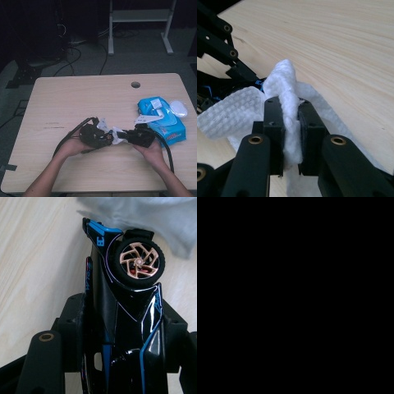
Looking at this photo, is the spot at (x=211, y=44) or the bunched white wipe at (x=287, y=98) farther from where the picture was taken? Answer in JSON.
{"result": "spot at (x=211, y=44)"}
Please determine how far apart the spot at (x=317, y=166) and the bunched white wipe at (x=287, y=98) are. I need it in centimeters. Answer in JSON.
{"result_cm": 3.8}
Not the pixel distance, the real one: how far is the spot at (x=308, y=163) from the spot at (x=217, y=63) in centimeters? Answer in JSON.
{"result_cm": 26.3}
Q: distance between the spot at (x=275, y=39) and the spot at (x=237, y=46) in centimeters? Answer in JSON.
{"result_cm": 7.2}
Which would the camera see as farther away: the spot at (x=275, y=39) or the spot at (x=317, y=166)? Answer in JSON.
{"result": "spot at (x=275, y=39)"}
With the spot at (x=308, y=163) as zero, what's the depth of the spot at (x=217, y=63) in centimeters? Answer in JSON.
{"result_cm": 20.8}
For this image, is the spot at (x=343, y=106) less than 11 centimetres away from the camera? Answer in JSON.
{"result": false}
